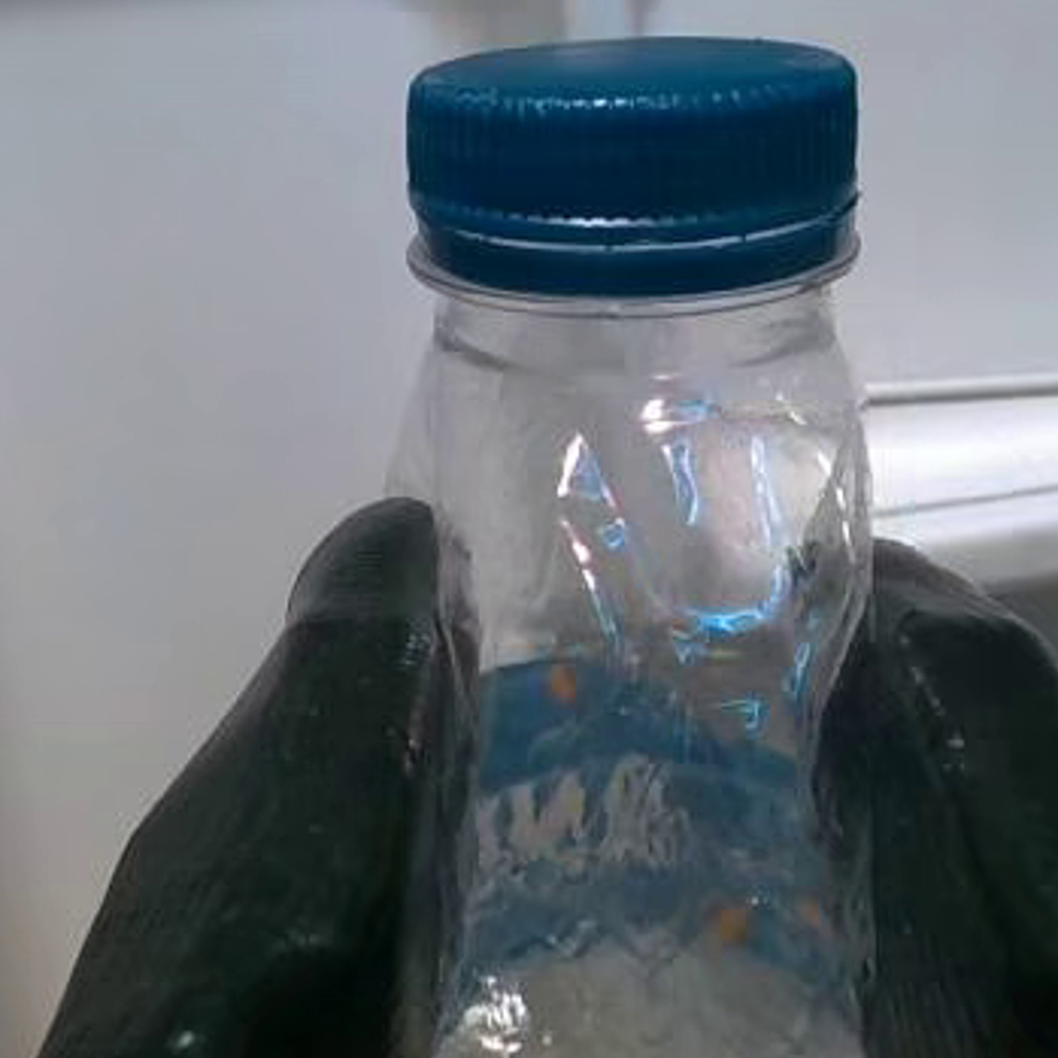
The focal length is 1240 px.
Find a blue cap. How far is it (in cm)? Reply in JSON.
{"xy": [629, 165], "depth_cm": 7.0}
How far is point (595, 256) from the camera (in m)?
0.072
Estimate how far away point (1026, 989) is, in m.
0.059
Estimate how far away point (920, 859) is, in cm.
6.9
